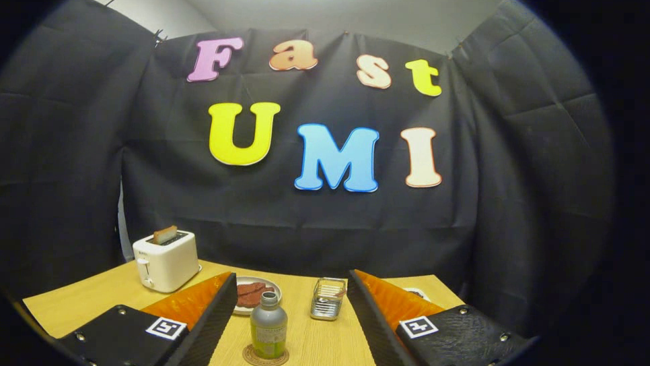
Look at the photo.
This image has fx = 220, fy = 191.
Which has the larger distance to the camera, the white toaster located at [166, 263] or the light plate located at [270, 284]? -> Depth comparison of the white toaster located at [166, 263] and the light plate located at [270, 284]: the farther is the light plate.
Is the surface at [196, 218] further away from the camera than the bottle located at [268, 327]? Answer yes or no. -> Yes.
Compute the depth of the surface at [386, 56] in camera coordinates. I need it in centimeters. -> The distance between the lens and the surface at [386, 56] is 91.4cm.
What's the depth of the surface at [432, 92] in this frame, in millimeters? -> The distance from the camera to the surface at [432, 92] is 905mm.
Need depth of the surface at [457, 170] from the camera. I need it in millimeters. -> The depth of the surface at [457, 170] is 847mm.
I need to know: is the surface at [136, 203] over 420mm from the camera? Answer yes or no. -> Yes.
